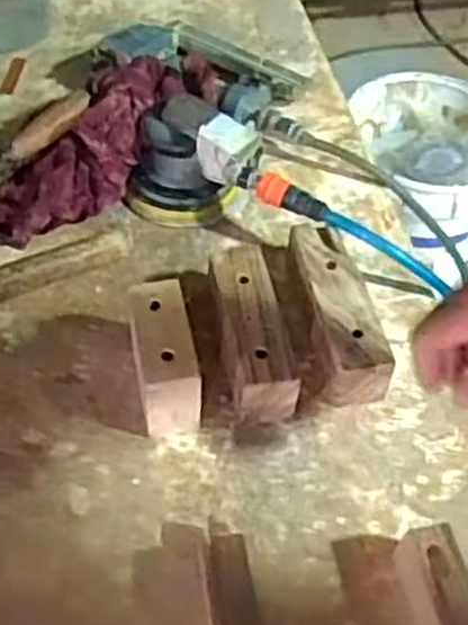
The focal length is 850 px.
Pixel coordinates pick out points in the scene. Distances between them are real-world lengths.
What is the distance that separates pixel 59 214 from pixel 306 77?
330 millimetres

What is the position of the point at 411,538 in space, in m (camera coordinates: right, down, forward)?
(0.116, 0.148, 0.569)

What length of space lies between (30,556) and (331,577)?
205 mm

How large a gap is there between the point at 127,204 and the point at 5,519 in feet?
1.030

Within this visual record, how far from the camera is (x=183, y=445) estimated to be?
0.645 metres

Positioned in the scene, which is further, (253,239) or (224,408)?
(253,239)

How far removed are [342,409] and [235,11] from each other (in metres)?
0.516

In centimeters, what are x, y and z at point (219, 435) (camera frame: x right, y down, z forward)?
(-1.1, 9.3, 65.2)

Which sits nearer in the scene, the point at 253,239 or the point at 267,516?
the point at 267,516

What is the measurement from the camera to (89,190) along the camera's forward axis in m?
0.748

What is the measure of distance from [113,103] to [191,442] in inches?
11.89

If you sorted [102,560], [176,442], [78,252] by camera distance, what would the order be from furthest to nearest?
[78,252] > [176,442] > [102,560]

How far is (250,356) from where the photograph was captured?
2.058 feet

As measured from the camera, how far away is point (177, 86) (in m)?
0.805

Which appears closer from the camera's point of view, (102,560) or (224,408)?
(102,560)

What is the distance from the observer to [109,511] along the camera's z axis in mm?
609

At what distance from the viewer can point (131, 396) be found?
67.6 centimetres

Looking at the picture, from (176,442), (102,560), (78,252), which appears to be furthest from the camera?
(78,252)

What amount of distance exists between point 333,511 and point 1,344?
298 millimetres

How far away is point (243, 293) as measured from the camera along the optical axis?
667mm

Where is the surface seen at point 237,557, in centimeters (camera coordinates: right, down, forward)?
(0.2, 15.5, 54.7)

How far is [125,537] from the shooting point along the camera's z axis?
0.597 metres

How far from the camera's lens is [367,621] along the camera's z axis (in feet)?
1.869
